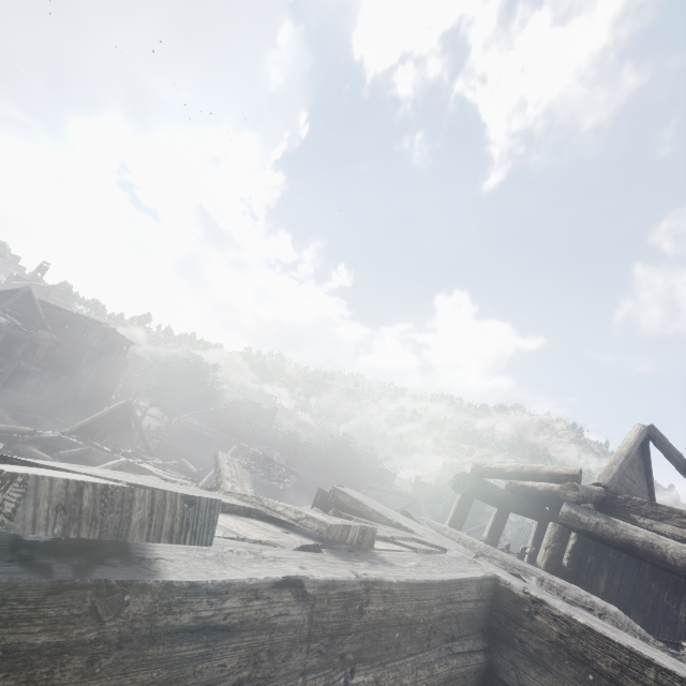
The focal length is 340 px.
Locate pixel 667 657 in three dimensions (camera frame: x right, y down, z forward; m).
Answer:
(2.13, 2.07, 2.26)

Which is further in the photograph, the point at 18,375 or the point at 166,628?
the point at 18,375

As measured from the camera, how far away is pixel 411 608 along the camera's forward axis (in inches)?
77.8

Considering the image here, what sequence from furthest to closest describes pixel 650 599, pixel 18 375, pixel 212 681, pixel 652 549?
pixel 18 375
pixel 650 599
pixel 652 549
pixel 212 681

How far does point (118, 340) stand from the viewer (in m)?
41.2

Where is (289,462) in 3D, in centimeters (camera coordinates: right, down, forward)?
(-729, 1643, 4716)

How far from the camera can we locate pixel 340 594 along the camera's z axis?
5.25 feet

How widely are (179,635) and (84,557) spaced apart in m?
0.41

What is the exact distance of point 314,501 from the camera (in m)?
4.63

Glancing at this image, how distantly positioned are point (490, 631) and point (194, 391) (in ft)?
176

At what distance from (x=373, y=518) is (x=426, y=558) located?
1370mm

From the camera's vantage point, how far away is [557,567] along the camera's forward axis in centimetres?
707

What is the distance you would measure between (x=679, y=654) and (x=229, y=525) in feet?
15.3

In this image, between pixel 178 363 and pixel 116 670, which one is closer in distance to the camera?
pixel 116 670

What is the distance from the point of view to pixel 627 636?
7.95ft

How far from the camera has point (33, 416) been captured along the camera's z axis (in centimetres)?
2948

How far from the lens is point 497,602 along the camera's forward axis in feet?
9.11

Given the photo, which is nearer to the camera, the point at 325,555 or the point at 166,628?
the point at 166,628

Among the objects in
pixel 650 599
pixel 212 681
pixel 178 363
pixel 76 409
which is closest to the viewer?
pixel 212 681

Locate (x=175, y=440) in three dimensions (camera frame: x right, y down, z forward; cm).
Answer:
(-1860, 1076, 3803)

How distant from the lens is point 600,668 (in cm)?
225

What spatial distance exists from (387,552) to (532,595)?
1283 millimetres

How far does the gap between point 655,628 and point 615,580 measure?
0.92 metres
